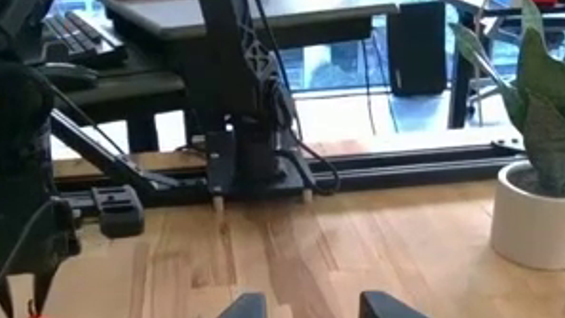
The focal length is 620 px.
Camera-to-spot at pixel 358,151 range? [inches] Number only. 33.8
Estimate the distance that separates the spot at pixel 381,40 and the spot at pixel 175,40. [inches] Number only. 110.8
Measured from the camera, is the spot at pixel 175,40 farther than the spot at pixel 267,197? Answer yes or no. Yes.
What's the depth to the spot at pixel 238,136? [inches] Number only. 29.4
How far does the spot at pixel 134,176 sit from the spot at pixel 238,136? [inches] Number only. 5.2
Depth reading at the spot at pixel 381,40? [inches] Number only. 144.3
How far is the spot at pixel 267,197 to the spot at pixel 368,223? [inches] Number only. 4.9
